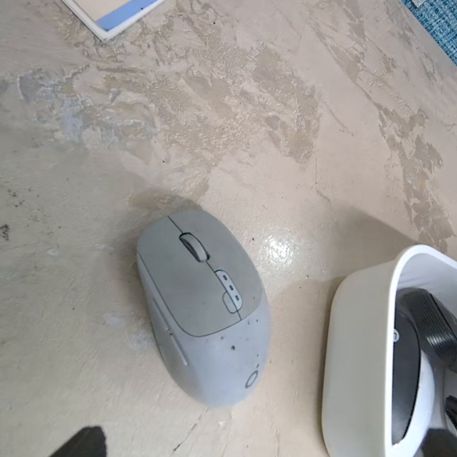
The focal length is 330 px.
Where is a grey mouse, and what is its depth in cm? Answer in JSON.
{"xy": [202, 307], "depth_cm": 15.9}
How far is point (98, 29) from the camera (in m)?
0.19
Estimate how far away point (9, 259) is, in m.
0.15
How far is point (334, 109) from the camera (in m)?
0.30
